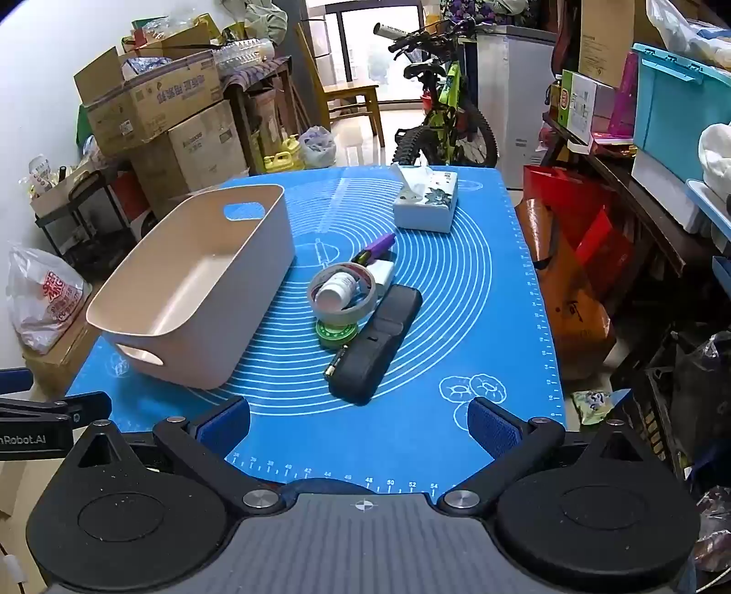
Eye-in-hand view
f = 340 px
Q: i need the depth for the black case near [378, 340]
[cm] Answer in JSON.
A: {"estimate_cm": 37.1}
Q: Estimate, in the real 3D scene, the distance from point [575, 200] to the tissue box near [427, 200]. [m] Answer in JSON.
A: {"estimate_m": 0.740}
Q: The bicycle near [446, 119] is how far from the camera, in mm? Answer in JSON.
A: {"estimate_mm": 987}
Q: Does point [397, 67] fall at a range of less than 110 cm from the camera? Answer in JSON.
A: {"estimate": false}
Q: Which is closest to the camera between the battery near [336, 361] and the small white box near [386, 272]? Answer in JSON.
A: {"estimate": "battery"}
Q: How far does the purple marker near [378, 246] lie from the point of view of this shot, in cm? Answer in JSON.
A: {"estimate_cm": 45.6}
